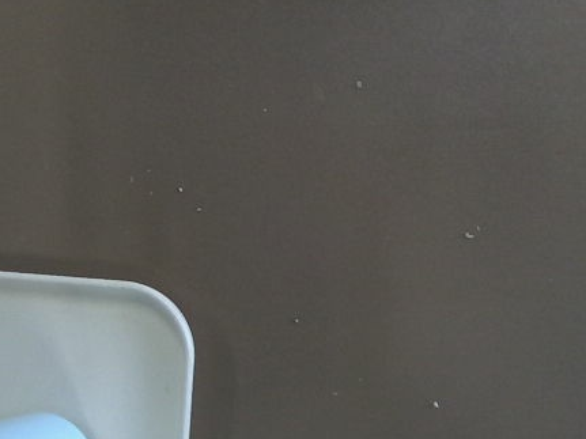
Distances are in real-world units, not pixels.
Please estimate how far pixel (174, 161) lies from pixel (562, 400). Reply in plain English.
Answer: The 3D distance between pixel (174, 161) and pixel (562, 400) comes to 20.6 centimeters.
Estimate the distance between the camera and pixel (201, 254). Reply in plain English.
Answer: Pixel (201, 254) appears at a camera distance of 29.7 centimeters.
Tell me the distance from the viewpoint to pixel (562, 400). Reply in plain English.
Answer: By my estimate, pixel (562, 400) is 27.3 centimeters from the camera.
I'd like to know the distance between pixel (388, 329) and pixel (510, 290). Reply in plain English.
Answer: Measured point to point, pixel (388, 329) and pixel (510, 290) are 5.6 centimeters apart.
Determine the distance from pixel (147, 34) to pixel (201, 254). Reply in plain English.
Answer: The 3D distance between pixel (147, 34) and pixel (201, 254) comes to 10.8 centimeters.
